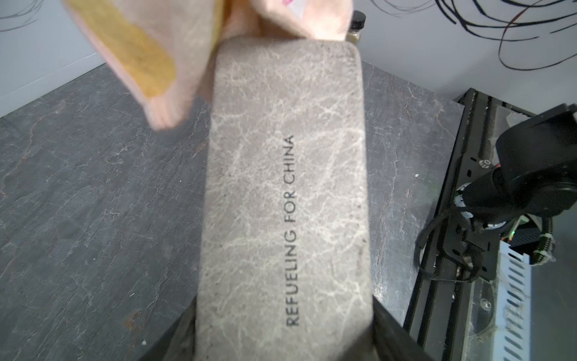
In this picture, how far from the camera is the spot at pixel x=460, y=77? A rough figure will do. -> Approximately 47 cm
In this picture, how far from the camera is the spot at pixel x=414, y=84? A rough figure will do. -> Approximately 48 cm
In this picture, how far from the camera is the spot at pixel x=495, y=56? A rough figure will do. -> Approximately 42 cm
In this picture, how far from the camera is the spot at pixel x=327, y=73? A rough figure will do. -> Approximately 9 cm
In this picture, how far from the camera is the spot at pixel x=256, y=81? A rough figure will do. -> Approximately 9 cm
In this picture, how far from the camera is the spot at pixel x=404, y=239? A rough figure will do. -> Approximately 30 cm
